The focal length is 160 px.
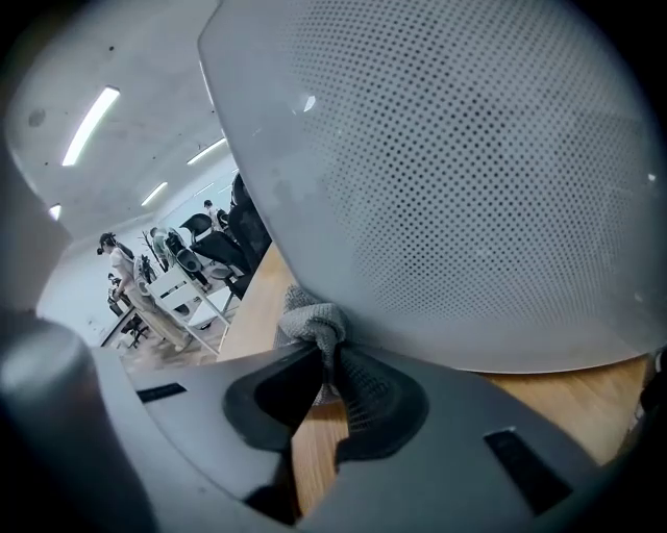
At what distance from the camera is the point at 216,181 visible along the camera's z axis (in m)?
4.157

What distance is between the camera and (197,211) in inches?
176.07

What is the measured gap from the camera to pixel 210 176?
4.006m

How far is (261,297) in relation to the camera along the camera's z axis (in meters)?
0.318

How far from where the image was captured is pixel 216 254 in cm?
125.4

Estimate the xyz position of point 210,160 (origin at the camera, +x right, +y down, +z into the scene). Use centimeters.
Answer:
(-381.7, -334.4, 365.7)

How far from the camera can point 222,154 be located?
144.38 inches

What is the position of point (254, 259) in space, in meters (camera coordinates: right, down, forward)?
(-0.406, -0.041, 0.784)

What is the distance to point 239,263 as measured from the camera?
1.401 meters

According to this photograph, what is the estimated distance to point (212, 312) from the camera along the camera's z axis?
1.004 m

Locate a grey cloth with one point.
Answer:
(314, 326)
